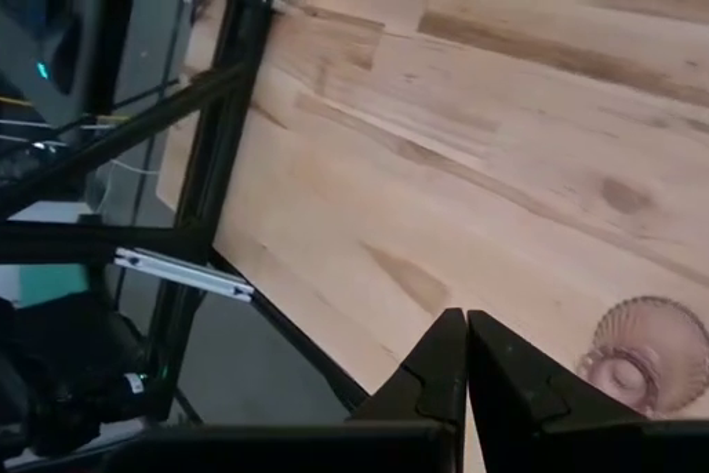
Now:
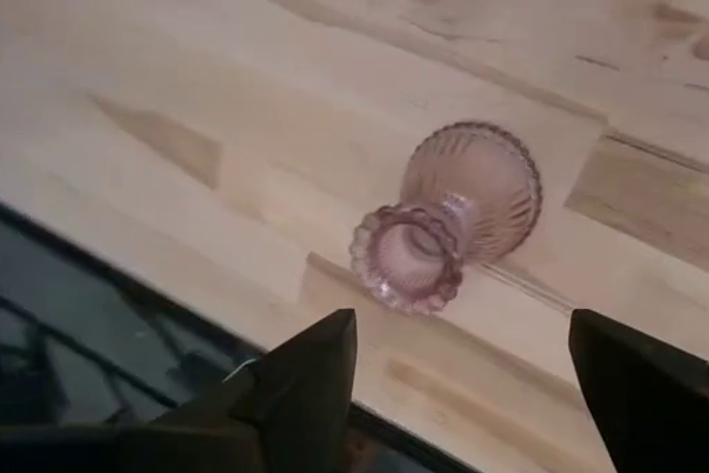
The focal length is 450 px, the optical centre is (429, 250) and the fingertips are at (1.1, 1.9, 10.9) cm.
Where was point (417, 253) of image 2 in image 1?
[615, 383]
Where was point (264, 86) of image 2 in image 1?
[492, 252]
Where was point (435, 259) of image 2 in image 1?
[630, 391]
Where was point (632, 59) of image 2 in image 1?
out of view
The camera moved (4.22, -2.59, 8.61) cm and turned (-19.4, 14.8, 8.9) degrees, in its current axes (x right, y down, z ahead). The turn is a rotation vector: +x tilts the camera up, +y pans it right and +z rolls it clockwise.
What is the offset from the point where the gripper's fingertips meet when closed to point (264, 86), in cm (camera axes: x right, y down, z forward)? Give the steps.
In image 1: (492, 252)
Lens distortion: small
Corrected for the turn = (492, 252) rotated by (19.4, -14.8, -8.9) degrees = (362, 93)
Shift in x = 362 - 264 = 98 px
Pixels from centre = 362 - 429 = -67 px
Depth = (focal length × move right - pixels from centre × move ahead) / shift = (450 × 4.22 - (-67) × 8.61) / 98 = (1899 - (-576.87)) / 98 = 2475.87 / 98 = 25.3 cm
Right of the camera = (x - centre x) × depth / focal length = (264 - 429) × 25.3 / 450 = -9.3 cm
Down from the camera = (y - centre y) × depth / focal length = (86 - 250) × 25.3 / 450 = -9.2 cm
Offset = (right, down, depth) - fingertips = (-9.3, -9.2, 25.3) - (1.1, 1.9, 10.9) = (-10.4, -11.1, 14.4) cm
Between the fingers? no
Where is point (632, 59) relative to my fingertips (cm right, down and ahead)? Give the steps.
In image 1: out of view, so can't triangulate
Estimated depth ≈ 18.3 cm
Right of the camera ≈ 8.4 cm
Down from the camera ≈ -7.9 cm
Offset = (right, down, depth) - fingertips = (8.4, -7.9, 18.3) - (1.1, 1.9, 10.9) = (7.3, -9.8, 7.4) cm
Between the fingers? no
